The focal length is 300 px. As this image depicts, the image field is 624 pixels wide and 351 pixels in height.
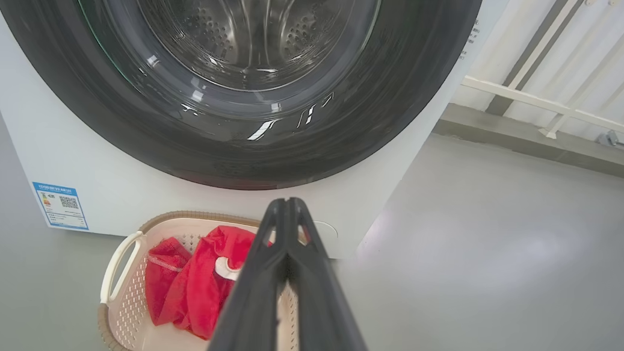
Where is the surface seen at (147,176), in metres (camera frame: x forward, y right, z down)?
(0.432, -0.253, 0.002)

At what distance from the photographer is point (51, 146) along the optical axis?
0.381 meters

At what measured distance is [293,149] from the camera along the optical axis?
39.1 centimetres

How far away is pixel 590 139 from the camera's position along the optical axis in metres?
1.587

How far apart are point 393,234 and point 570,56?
125.9 centimetres

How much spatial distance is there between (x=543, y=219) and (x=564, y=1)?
894mm

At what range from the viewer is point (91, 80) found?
0.301m

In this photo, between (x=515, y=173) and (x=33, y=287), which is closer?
(x=33, y=287)

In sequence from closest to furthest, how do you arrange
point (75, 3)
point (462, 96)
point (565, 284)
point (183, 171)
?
point (75, 3) < point (183, 171) < point (565, 284) < point (462, 96)

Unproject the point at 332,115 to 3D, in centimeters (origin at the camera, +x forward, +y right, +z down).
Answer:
(37.3, 2.6, -7.5)

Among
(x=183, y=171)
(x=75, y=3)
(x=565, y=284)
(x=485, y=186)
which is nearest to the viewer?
(x=75, y=3)

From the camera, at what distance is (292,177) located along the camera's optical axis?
408mm

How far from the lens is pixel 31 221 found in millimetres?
513

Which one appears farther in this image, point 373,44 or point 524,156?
point 524,156

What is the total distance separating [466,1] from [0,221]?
818mm

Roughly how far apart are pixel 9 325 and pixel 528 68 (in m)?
1.878

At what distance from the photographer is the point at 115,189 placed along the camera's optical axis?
17.48 inches

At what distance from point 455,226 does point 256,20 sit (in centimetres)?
80.1

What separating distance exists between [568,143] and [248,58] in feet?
5.665

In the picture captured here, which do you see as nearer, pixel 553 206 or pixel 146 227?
pixel 146 227

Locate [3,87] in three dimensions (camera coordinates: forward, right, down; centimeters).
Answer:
(31.6, -38.7, -10.9)

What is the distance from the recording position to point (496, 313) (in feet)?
2.251

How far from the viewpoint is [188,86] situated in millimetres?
375
